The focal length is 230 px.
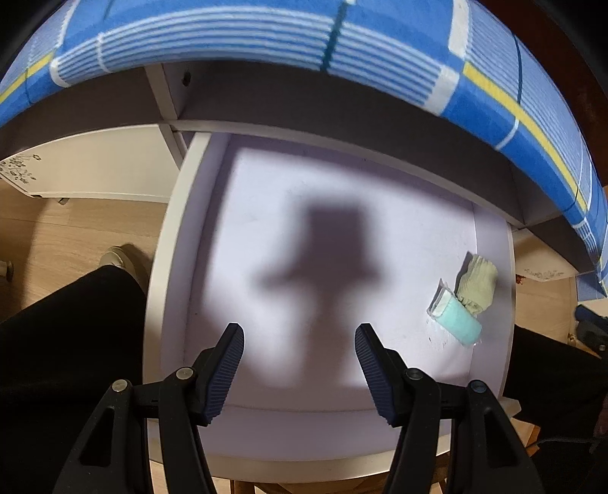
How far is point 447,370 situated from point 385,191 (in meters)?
0.318

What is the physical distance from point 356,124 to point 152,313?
0.874 ft

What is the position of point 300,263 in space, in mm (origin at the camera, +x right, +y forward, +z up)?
(0, 292, -2)

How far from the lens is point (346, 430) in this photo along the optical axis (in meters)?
0.210

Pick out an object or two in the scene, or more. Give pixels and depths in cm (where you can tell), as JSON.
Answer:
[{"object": "blue plaid cloth", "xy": [265, 34]}, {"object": "mint roll", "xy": [458, 326], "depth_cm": 30.0}, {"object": "pale green roll", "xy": [478, 283], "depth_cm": 28.6}, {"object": "white drawer", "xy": [167, 266], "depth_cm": 17.5}]

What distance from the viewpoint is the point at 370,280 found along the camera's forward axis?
0.307m

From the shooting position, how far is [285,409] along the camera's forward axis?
247 mm

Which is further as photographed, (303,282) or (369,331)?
(303,282)

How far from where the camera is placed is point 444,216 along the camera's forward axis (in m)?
0.355

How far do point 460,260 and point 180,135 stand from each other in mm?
461

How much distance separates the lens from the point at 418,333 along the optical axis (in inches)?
12.14

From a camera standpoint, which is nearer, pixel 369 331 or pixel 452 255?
pixel 369 331

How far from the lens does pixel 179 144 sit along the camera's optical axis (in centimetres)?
21.6

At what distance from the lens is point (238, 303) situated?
267mm

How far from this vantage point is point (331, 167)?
0.325 meters

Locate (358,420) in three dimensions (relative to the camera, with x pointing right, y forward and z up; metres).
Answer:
(0.071, 0.235, -0.197)

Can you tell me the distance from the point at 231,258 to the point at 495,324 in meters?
0.432

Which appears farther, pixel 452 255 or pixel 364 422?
pixel 452 255
